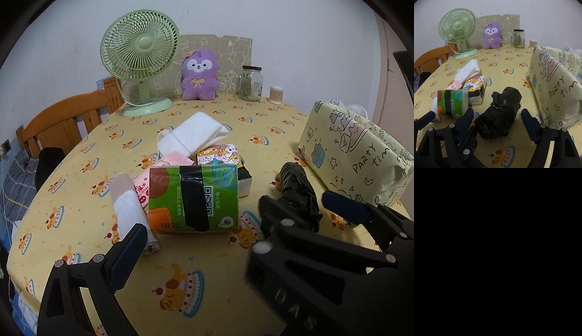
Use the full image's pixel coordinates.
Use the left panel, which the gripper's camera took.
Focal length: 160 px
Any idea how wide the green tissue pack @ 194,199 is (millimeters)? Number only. 70
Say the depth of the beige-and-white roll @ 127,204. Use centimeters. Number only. 13.3
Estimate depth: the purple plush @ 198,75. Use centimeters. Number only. 46.6
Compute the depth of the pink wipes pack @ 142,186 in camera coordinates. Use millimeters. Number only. 161
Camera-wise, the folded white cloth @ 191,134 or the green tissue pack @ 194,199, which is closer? green tissue pack
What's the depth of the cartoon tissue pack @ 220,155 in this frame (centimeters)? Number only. 18.4
